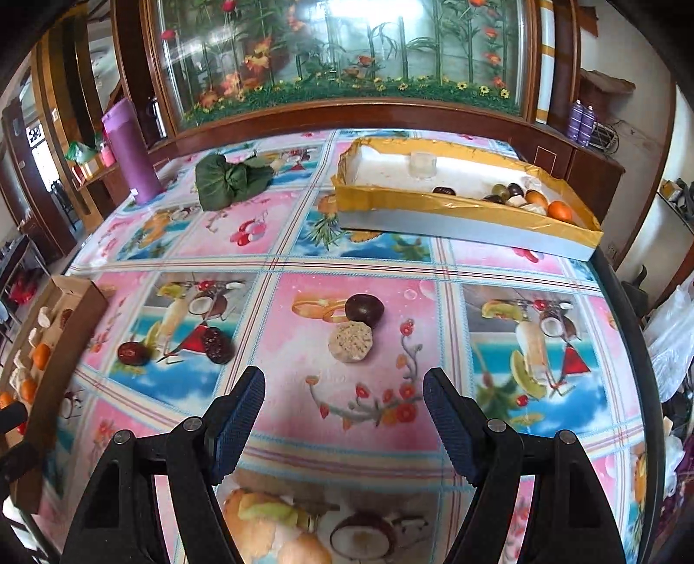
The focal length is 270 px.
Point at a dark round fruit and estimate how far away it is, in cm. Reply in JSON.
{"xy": [365, 310], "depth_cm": 16.2}
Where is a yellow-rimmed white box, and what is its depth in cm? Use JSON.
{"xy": [456, 221], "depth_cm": 21.2}
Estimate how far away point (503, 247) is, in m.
0.223
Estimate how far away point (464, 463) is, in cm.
6.4
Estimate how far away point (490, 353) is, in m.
0.157
